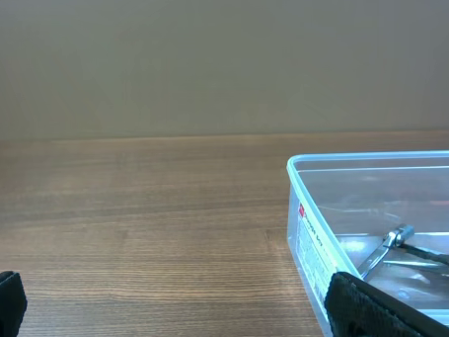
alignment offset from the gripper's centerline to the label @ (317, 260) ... Right by 110 mm, down by 100 mm.
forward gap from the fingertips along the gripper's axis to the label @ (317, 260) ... 127 mm.
